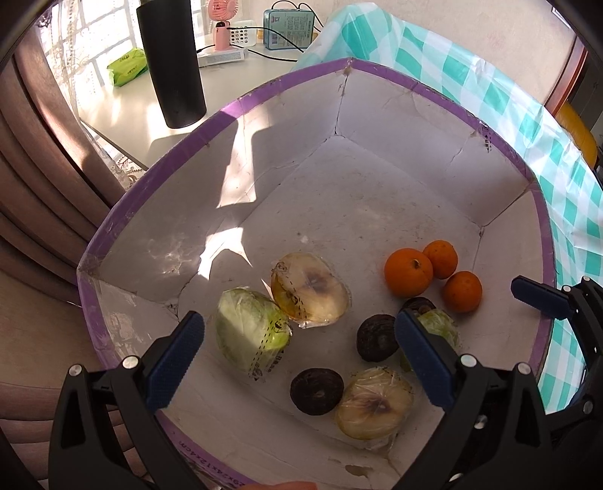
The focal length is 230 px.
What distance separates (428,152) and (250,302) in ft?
0.826

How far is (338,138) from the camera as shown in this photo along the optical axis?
282 millimetres

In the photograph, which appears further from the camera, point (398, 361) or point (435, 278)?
point (435, 278)

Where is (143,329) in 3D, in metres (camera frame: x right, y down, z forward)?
(-0.101, 0.052, 0.119)

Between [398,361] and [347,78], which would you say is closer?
[398,361]

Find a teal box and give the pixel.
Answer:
(288, 27)

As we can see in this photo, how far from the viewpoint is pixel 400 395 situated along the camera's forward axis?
5.33 inches

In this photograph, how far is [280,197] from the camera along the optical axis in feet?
0.793

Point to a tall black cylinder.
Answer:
(170, 64)

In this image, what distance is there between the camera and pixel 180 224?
0.153 m

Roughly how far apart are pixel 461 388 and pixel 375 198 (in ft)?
0.732

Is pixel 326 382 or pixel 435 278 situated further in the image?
pixel 435 278

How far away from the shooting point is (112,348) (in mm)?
77

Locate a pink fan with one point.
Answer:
(221, 24)

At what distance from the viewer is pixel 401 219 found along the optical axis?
0.239 meters

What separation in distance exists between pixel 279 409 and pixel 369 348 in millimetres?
91

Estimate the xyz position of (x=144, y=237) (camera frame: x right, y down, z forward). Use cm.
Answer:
(-10.0, -0.7, 12.5)

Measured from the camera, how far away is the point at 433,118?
0.641 feet

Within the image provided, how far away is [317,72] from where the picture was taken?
0.561 ft
